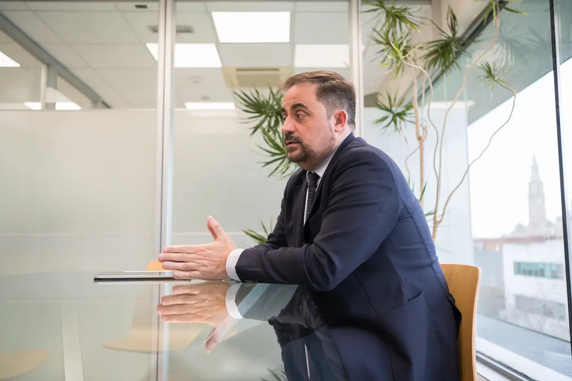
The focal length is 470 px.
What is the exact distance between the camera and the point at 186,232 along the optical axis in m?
3.80

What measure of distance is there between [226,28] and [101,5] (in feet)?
3.59

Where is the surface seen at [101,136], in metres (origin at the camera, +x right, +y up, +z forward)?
(-1.51, 0.45, 3.88)

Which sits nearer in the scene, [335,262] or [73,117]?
[335,262]

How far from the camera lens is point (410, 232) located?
1.29 metres

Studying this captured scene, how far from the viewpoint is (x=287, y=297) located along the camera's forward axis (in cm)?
109

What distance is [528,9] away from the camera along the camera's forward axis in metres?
2.80

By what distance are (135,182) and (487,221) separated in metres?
2.69

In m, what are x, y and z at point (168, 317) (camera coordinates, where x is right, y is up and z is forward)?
(-0.22, -0.23, 0.87)

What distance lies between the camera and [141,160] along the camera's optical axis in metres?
3.88

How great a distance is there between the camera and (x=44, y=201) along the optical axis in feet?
12.6

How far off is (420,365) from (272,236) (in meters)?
0.78

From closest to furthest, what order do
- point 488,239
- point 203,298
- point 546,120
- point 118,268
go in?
point 203,298 → point 546,120 → point 488,239 → point 118,268

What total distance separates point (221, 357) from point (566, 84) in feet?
7.94

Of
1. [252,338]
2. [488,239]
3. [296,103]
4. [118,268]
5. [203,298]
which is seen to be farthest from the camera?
[118,268]

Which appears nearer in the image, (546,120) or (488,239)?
(546,120)

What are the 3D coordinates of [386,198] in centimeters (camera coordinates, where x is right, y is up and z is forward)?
(26, -2, 124)

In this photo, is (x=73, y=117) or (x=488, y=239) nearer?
(x=488, y=239)

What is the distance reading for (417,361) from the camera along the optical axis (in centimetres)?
107

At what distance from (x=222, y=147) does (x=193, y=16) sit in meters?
1.19

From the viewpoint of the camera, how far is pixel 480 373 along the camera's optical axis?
291 cm

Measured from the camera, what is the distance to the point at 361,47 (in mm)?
3930

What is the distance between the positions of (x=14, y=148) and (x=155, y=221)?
4.34ft
